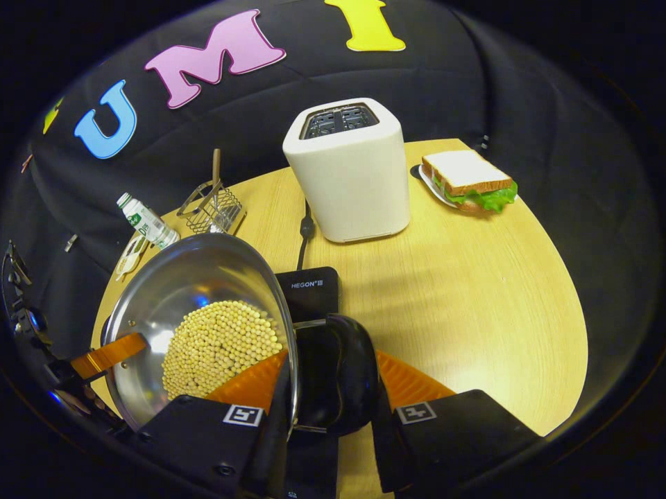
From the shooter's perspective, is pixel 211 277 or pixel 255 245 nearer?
pixel 211 277

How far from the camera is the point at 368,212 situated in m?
0.249

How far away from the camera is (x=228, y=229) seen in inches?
15.05

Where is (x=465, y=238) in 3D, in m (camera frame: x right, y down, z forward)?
(0.174, -0.018, 0.254)

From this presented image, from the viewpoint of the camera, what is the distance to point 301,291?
0.704ft

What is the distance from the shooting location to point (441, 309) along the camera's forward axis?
209 mm

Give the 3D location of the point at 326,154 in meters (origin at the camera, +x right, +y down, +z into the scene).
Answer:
(-0.005, -0.098, 0.186)

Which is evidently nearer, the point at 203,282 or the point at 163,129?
the point at 203,282

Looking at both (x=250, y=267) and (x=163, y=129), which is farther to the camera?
(x=163, y=129)

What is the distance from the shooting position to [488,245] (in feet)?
0.774

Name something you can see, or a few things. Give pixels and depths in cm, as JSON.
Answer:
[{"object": "plate", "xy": [436, 193], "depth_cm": 30.2}, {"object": "white toaster", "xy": [347, 170], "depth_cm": 20.0}, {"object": "pot", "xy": [186, 277], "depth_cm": 20.2}, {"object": "cooktop", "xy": [308, 291], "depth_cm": 21.3}]

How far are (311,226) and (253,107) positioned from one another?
1.459 ft

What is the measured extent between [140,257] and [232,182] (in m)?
0.408

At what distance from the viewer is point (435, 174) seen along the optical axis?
0.971ft

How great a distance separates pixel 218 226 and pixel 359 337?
13.60 inches

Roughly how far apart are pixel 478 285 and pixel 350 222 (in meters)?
0.174

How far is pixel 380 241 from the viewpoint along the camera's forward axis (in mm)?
291

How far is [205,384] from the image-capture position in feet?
0.461
